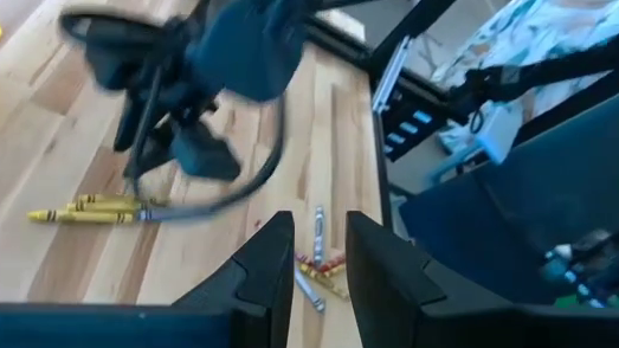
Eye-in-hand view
**Which sits further from the lens, the point at (x=30, y=21) or the point at (x=572, y=127)?
A. the point at (x=30, y=21)
B. the point at (x=572, y=127)**
B. the point at (x=572, y=127)

**Which sits further from the lens, the point at (x=560, y=23) or the point at (x=139, y=257)?
A. the point at (x=560, y=23)
B. the point at (x=139, y=257)**
A. the point at (x=560, y=23)

**Which sits further from the lens, the point at (x=354, y=244) or the point at (x=273, y=10)?
A. the point at (x=273, y=10)
B. the point at (x=354, y=244)**
A. the point at (x=273, y=10)

**What distance is the point at (x=49, y=238) from the camera at?
A. 16.7 centimeters
B. 4.1 centimeters
C. 8.2 centimeters
D. 33.7 centimeters**
D. 33.7 centimeters

**Distance from the point at (x=49, y=238) to the point at (x=572, y=127)?
A. 210.8 centimeters
B. 322.3 centimeters
C. 137.9 centimeters
D. 90.2 centimeters**
C. 137.9 centimeters

